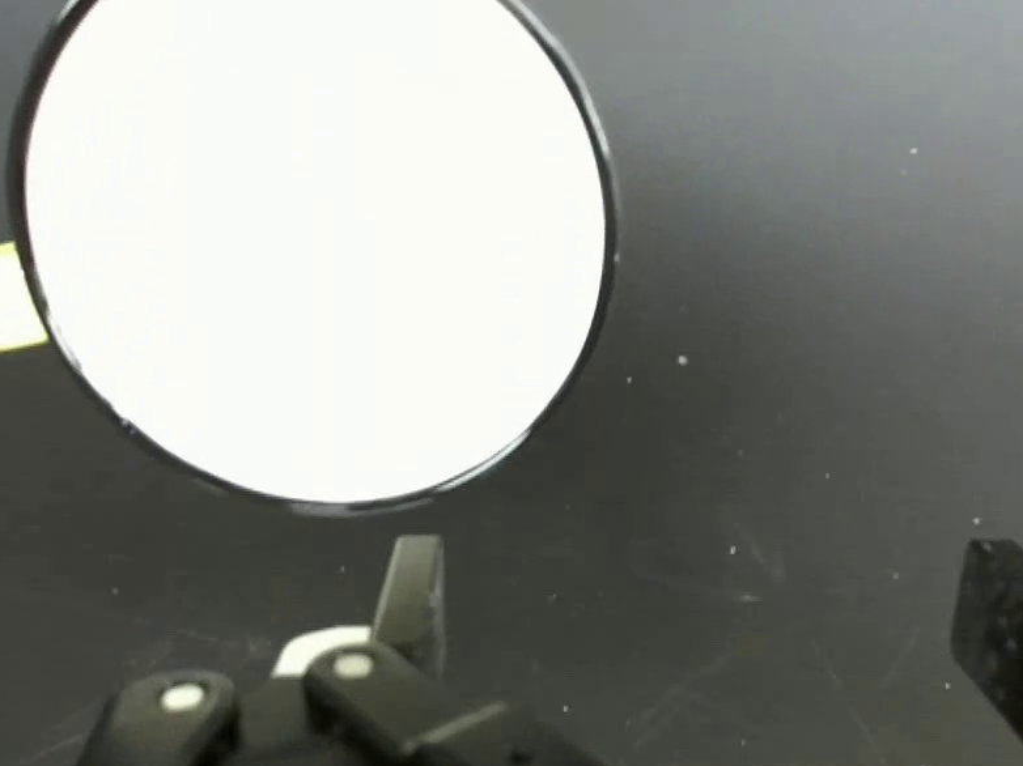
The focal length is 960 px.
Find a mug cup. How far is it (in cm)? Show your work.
Pixel: (319, 251)
Edge pixels: (18, 251), (614, 251)
Apparent size = 614 - 18 = 596 px
True size ≈ 9.4 cm
Depth = focal length × true size / apparent size = 960 × 9.4 / 596 = 15.1 cm
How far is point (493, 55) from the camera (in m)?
0.14
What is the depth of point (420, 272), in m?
0.15
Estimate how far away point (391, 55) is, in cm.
14.3
